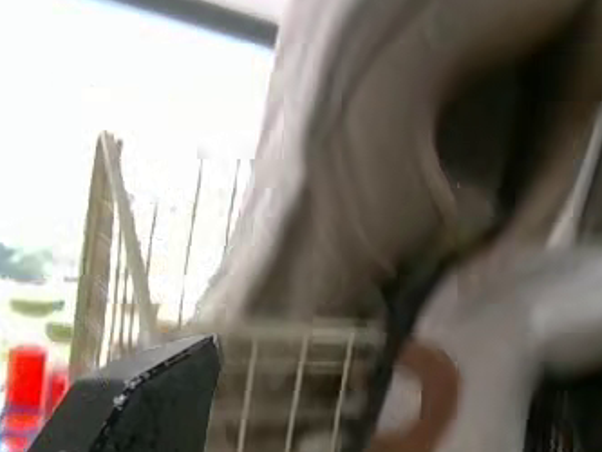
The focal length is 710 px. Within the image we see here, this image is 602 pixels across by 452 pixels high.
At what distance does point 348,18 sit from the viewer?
19.1cm

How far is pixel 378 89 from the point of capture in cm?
18.0

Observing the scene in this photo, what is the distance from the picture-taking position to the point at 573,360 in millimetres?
119

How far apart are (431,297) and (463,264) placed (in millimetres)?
14

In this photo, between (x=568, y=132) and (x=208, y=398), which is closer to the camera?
(x=208, y=398)

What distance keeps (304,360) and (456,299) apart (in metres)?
0.044

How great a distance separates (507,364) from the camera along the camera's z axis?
122 mm

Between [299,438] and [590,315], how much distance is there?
86mm

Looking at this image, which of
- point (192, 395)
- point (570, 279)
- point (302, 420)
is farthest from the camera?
point (302, 420)

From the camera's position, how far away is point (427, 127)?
0.174 meters

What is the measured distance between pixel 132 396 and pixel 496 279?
0.092m

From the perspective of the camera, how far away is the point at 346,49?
0.190m

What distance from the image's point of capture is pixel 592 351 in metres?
0.118

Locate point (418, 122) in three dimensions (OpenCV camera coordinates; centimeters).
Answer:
(2.9, -2.5, 17.3)

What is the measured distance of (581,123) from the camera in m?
0.195

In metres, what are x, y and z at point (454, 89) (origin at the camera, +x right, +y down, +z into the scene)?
(0.039, -0.034, 0.179)

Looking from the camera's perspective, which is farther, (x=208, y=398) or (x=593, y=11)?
(x=593, y=11)

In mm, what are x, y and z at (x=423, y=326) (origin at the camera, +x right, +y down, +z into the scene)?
(27, 22, 153)

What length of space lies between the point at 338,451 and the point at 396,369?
0.118ft

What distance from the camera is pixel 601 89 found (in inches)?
7.59

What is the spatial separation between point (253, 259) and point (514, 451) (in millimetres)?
102

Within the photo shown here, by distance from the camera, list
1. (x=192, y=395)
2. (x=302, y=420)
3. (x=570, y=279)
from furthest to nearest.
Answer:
(x=302, y=420) → (x=570, y=279) → (x=192, y=395)
